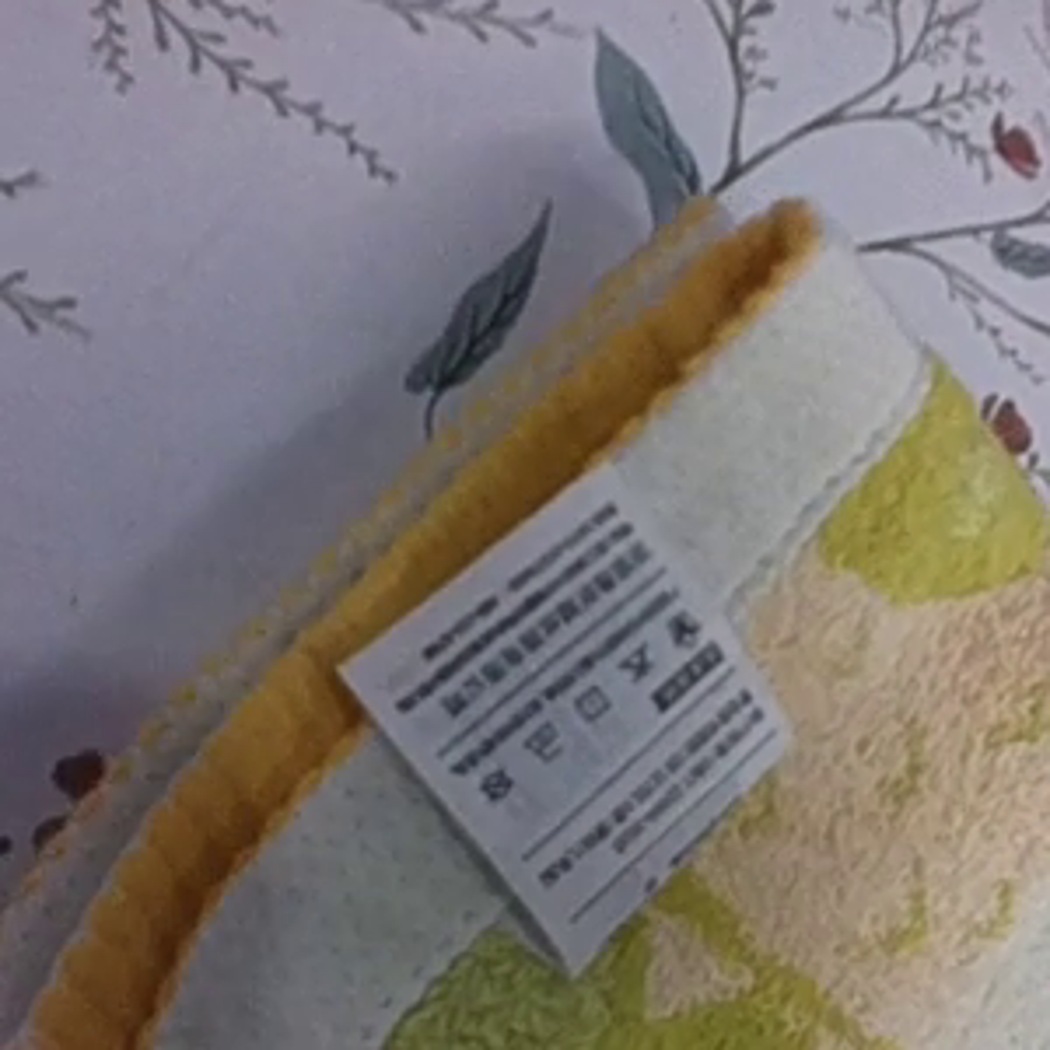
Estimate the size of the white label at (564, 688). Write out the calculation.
Physical size ≈ 3.6 cm
Endpoints: (471, 567), (691, 852)
Size in the image = √((691 − 471)² + (852 − 567)²) = 360 px
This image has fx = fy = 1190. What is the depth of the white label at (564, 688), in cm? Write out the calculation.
Depth = focal length × physical size / size in the image = 1190 × 3.6 / 360 = 11.9 cm
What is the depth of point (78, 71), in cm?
10.3
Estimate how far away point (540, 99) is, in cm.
13.2
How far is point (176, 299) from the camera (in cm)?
10.7
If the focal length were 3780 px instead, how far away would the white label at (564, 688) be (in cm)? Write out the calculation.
Depth = focal length × physical size / size in the image = 3780 × 3.6 / 360 = 37.8 cm
